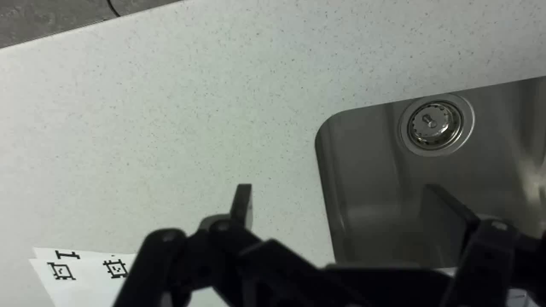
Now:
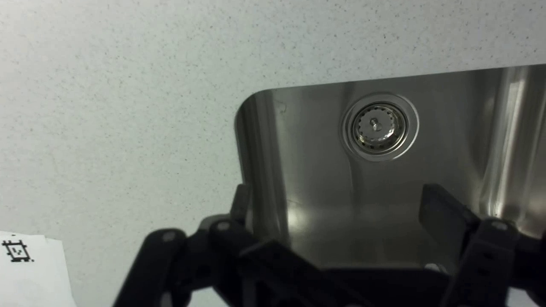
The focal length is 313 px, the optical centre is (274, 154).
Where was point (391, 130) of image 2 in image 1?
[445, 125]
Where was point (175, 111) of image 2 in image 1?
[259, 136]
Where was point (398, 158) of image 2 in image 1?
[453, 153]
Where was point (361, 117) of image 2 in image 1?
[415, 116]
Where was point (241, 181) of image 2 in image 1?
[321, 193]
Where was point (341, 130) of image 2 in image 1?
[398, 131]
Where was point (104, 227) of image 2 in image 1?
hidden
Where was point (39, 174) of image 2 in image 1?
[135, 201]
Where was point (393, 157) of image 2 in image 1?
[449, 152]
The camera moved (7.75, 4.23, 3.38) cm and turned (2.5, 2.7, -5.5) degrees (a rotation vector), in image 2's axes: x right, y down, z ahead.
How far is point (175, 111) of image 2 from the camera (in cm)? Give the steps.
Same point in image 1: (259, 136)
Lens distortion: small
Without the rotation = (259, 136) rotated by (-2.5, -2.7, 5.5) degrees = (245, 148)
Parallax in x = 245 − 175 = 70 px
Pixels from centre = 245 − 274 = -29 px
Depth = (focal length × move right − pixels from centre × move ahead) / parallax = (313 × 7.75 − (-29) × 3.38) / 70 = (2425.75 − (-98.02)) / 70 = 2523.77 / 70 = 36.1 cm
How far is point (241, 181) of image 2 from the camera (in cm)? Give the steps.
Same point in image 1: (321, 193)
Lens distortion: small
Without the rotation = (321, 193) rotated by (-2.5, -2.7, 5.5) degrees = (302, 210)
Parallax in x = 302 − 241 = 61 px
Pixels from centre = 302 − 274 = 28 px
Depth = (focal length × move right − pixels from centre × move ahead) / parallax = (313 × 7.75 − 28 × 3.38) / 61 = (2425.75 − 94.64) / 61 = 2331.11 / 61 = 38.2 cm
